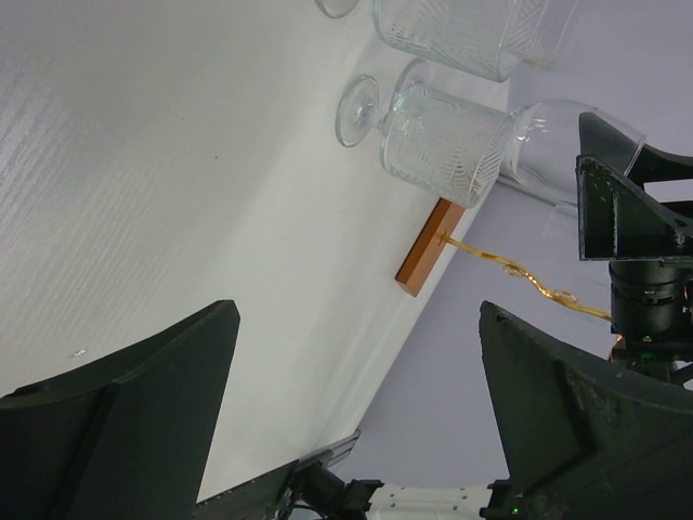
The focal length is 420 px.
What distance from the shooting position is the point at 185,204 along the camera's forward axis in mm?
226

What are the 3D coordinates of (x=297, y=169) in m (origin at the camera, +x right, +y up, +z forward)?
(-0.039, 0.065, 0.300)

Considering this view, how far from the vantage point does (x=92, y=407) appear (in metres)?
0.070

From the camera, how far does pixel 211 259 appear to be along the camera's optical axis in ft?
0.870

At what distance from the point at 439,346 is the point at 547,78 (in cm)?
61.1

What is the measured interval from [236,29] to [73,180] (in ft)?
0.339

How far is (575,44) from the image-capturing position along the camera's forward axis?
616mm

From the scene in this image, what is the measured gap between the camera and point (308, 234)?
357 mm

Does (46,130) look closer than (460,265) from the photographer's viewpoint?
Yes

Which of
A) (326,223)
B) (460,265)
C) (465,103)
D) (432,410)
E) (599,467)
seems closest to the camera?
(599,467)

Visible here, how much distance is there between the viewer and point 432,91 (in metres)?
0.294

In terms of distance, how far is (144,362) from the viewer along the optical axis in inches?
3.59

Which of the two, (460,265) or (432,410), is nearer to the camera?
(432,410)

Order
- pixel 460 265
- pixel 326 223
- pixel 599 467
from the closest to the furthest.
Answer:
pixel 599 467 → pixel 326 223 → pixel 460 265

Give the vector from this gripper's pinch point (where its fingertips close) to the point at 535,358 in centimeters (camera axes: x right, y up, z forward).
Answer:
(4.2, -0.4, -5.0)

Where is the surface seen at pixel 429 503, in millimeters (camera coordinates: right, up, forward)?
(109, -341, 590)

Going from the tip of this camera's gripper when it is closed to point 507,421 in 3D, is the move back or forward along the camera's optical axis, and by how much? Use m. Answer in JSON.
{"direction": "back", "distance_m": 0.030}

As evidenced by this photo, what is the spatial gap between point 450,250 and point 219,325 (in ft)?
2.851

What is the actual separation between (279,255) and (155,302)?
0.367ft

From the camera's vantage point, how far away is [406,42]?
0.732ft

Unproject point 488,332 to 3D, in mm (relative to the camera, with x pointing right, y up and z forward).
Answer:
(44, -23, 136)

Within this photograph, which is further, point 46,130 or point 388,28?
point 388,28

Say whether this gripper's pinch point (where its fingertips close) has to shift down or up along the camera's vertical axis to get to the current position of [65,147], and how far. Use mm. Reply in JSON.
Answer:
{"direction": "up", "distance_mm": 63}

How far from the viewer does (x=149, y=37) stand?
170mm

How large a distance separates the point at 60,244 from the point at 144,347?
109 millimetres

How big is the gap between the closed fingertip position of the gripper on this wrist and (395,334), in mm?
718

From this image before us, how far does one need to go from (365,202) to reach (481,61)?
23.1 cm
